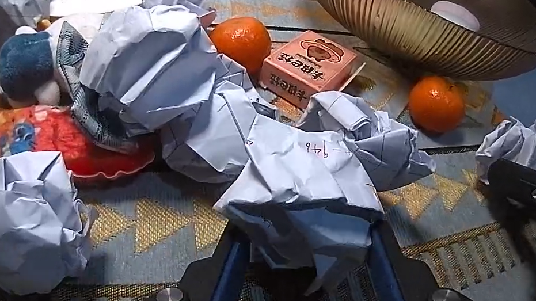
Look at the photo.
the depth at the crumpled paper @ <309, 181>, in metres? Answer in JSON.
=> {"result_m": 0.106}
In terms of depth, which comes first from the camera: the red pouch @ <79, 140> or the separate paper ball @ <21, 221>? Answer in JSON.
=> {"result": "separate paper ball"}
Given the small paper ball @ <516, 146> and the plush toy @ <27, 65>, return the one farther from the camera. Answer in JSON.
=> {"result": "small paper ball"}
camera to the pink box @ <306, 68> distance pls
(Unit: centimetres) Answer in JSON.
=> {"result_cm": 20.7}
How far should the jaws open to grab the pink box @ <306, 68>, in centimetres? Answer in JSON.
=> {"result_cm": 4.8}
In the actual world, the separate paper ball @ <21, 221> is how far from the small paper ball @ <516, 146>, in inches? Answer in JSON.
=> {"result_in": 9.2}
